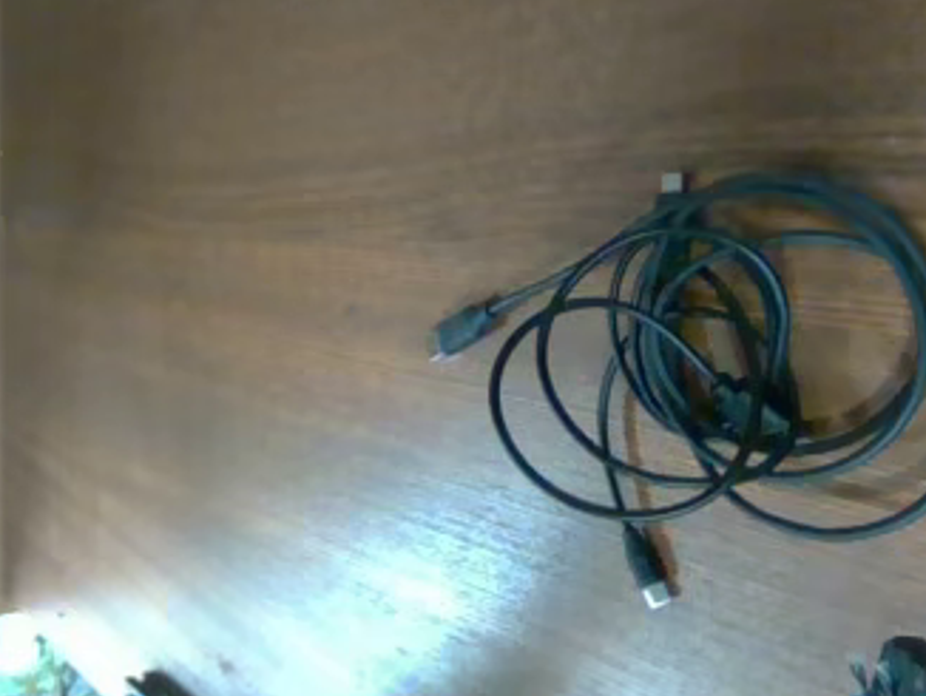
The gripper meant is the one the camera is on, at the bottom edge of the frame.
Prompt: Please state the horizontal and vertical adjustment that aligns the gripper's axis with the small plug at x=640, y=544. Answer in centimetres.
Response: Right by 7.4cm; down by 13.5cm.

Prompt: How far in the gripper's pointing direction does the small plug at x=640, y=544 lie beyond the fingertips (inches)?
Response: Approximately 8.0in.

